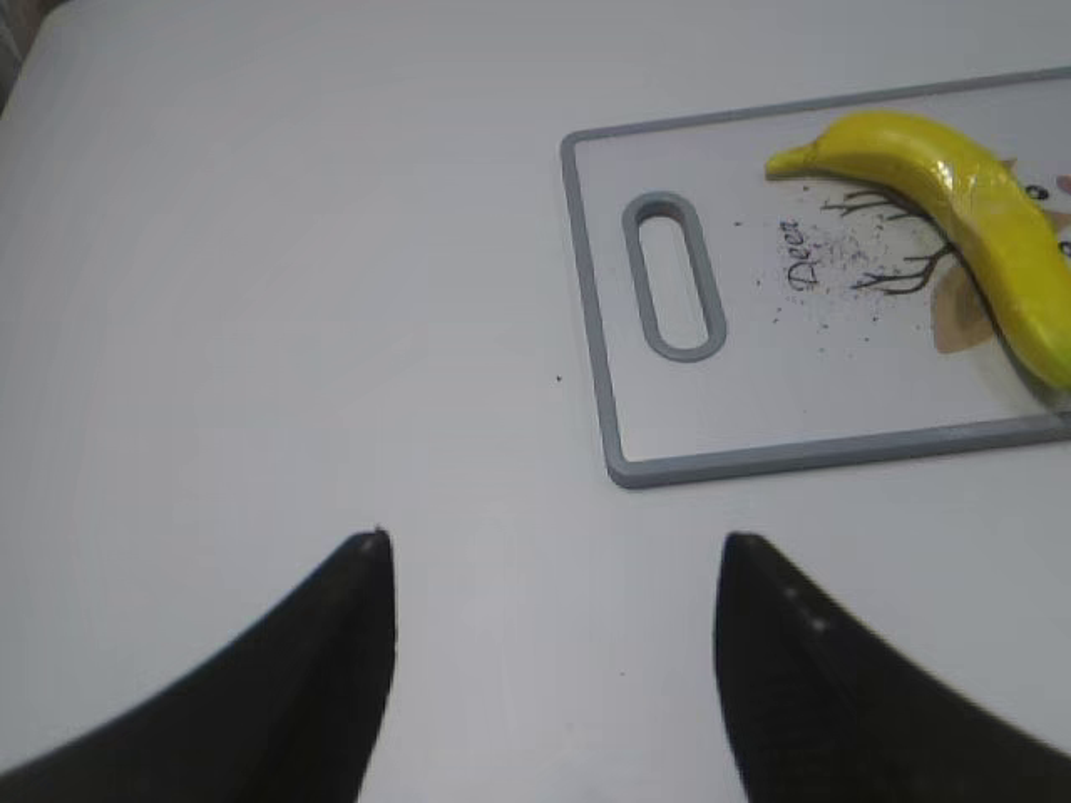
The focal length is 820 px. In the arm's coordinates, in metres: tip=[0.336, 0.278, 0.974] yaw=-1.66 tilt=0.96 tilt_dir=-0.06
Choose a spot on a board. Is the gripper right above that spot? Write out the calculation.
Board: pixel (611, 335)
Going straight down, the gripper lands: below the picture
Error right in the picture ≈ 0.023 m
Error up in the picture ≈ 0.207 m
Picture right, in the arm's axes = (cos(yaw), sin(yaw)) = (cos(-1.66), sin(-1.66)) = (-0.089, -0.996)
Picture up, in the arm's axes = (-sin(yaw), cos(yaw)) = (0.996, -0.089)
Move = error right * picture right + error up * picture up = 0.023 * (-0.089, -0.996) + 0.207 * (0.996, -0.089) = (0.204, -0.041) m
Goal = tip + move = (0.336, 0.278) + (0.204, -0.041) = (0.540, 0.237) m
Distance to move = sqrt(0.204^2 + (-0.041)^2) = 0.208 m
Lined up (within 0.02 m)? 0.208 >= 0.02, so no
